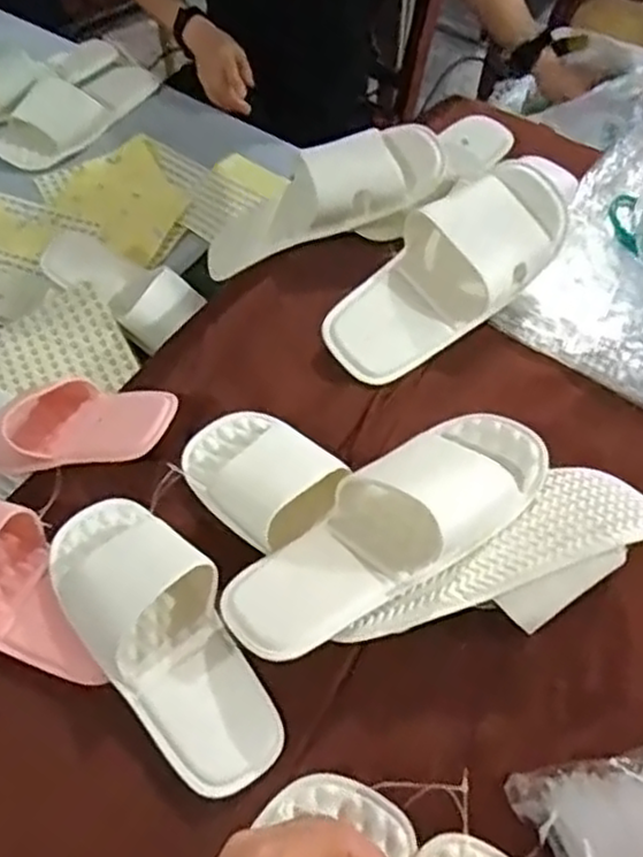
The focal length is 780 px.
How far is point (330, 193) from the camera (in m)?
0.808
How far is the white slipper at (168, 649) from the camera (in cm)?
56.2
